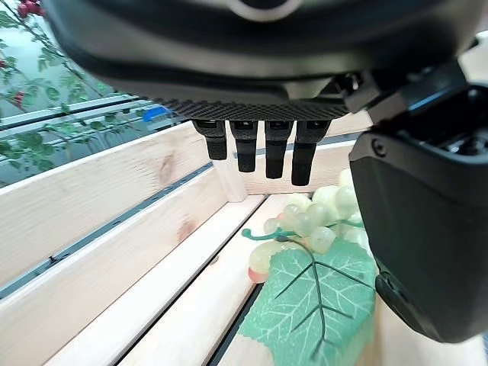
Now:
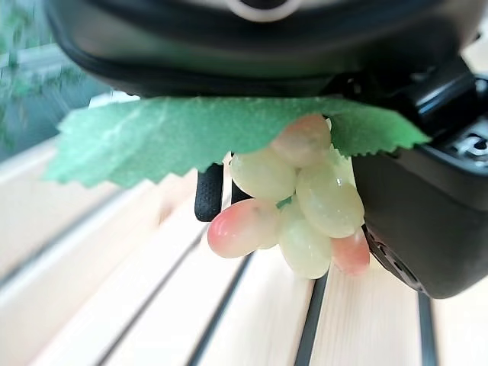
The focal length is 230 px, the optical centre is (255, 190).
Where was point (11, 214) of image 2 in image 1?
[45, 207]
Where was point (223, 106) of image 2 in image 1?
moved
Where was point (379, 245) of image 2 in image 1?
on the gripper
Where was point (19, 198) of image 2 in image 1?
[54, 193]
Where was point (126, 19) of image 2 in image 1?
on the gripper
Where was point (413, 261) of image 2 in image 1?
on the gripper
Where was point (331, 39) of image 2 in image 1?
on the gripper
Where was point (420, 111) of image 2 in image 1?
on the gripper
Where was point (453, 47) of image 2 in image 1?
on the gripper
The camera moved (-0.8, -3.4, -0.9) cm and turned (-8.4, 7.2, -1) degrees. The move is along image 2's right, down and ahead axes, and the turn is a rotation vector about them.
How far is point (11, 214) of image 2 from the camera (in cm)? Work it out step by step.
Same point in image 1: (45, 207)
Lens distortion: small
Without the rotation = (45, 207) rotated by (8.4, -7.2, 1) degrees = (-15, 169)
Shift in y = 169 - 214 = -45 px
Pixels from centre = 169 - 190 = -21 px
Depth = (focal length * move down - pixels from centre * move ahead) / shift = (230 * (-3.4) - (-21) * (-0.9)) / (-45) = (-782 - 18.9) / (-45) = -800.9 / (-45) = 17.8 cm
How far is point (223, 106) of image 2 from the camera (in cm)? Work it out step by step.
Same point in image 1: it moved, so can't triangulate
Estimated depth: about 5.5 cm
